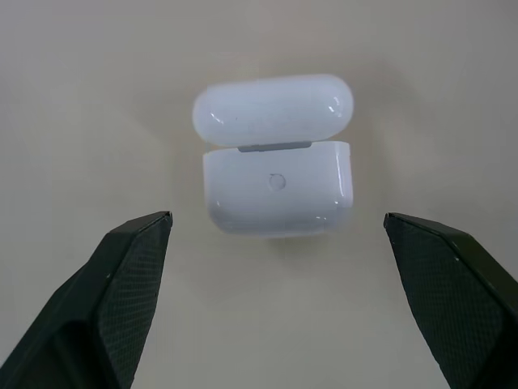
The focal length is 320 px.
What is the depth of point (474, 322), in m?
0.062
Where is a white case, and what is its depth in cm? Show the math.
Pixel: (273, 192)
Opposite edges: (270, 79), (284, 236)
Size in pixels = √((284 - 270)² + (236 - 79)²) = 158 px
Real size ≈ 4.5 cm
Depth = focal length × real size / size in pixels = 320 × 4.5 / 158 = 9.1 cm
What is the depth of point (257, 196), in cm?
9.3
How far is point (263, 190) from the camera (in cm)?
9.3
